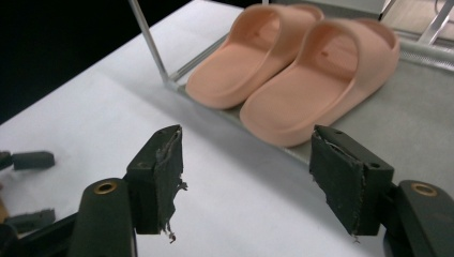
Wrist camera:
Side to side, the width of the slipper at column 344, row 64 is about 9.2 centimetres.
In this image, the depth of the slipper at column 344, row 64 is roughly 31.3 centimetres.
